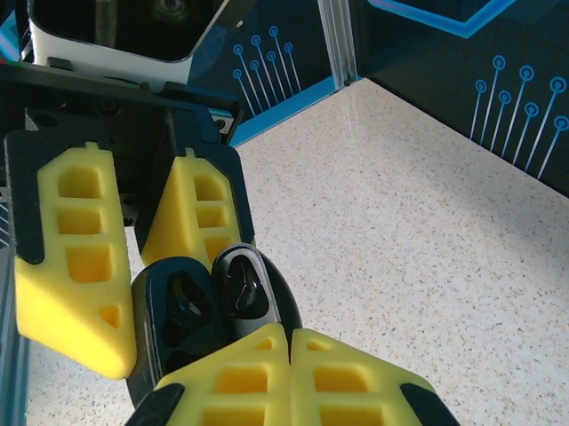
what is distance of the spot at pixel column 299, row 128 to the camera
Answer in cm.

64.2

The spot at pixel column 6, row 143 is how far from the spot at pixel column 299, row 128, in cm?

58.0

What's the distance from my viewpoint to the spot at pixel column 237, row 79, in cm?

65.9

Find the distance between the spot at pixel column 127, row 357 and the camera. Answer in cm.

8.8

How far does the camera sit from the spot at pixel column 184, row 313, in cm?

9.2

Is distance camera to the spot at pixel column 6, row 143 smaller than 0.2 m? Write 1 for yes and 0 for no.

1

